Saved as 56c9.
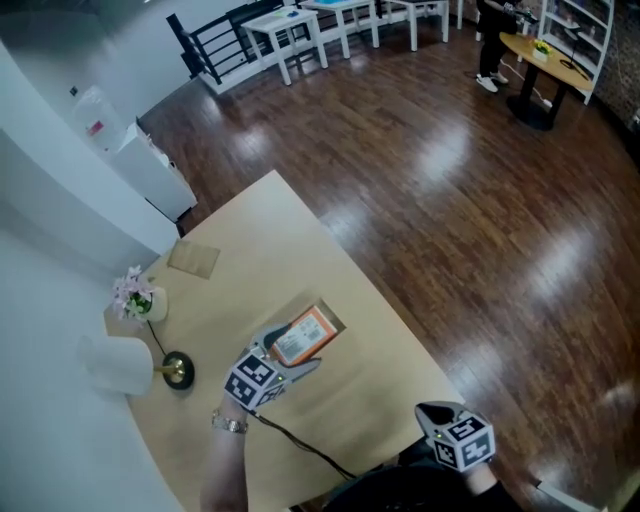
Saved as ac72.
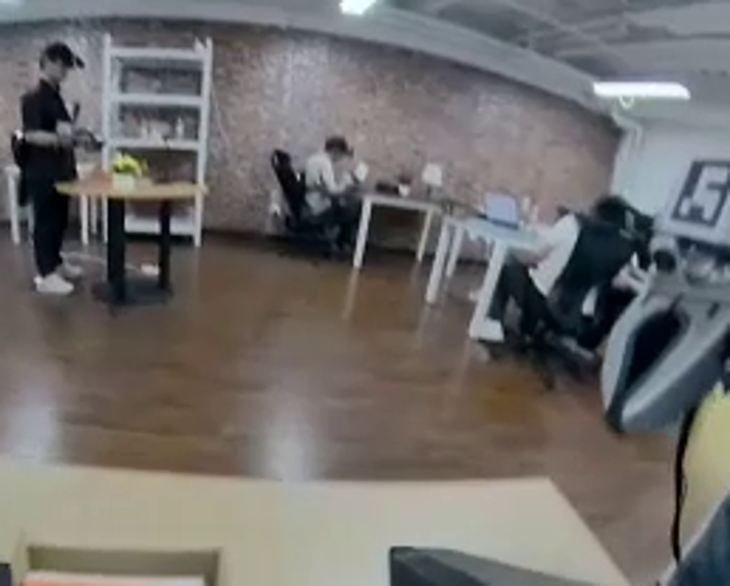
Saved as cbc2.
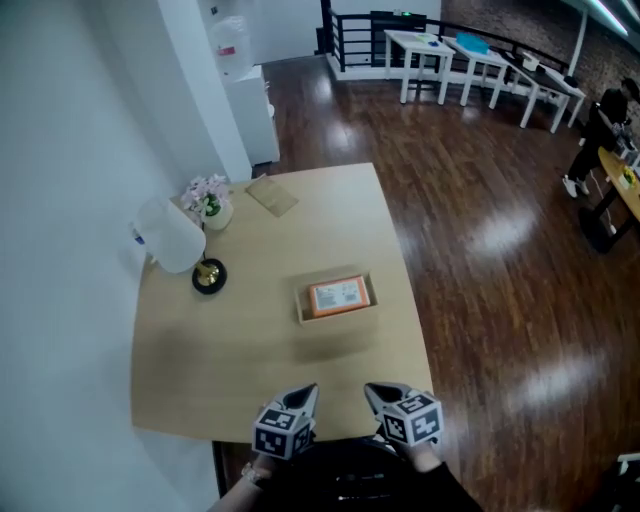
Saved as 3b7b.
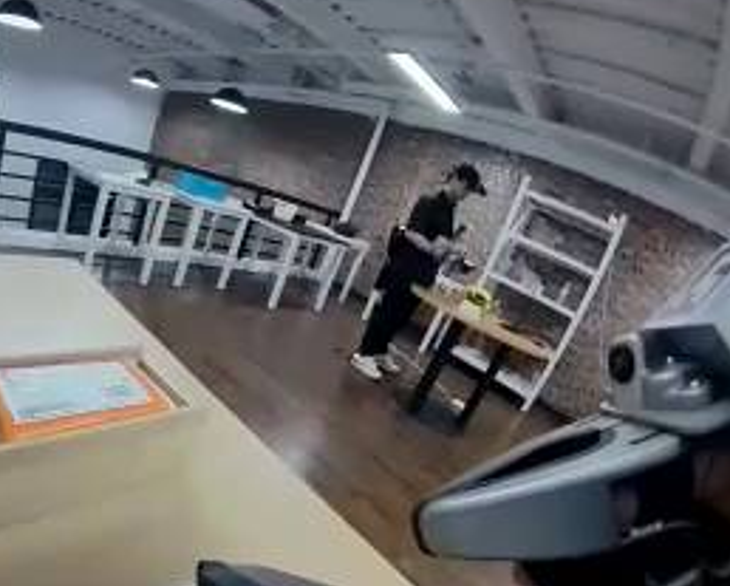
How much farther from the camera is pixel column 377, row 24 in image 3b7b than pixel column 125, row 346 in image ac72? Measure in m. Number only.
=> 2.10
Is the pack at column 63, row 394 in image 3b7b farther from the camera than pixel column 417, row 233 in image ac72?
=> No
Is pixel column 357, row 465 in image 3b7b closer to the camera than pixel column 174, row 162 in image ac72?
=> Yes
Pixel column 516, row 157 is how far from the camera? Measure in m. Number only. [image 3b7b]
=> 4.44
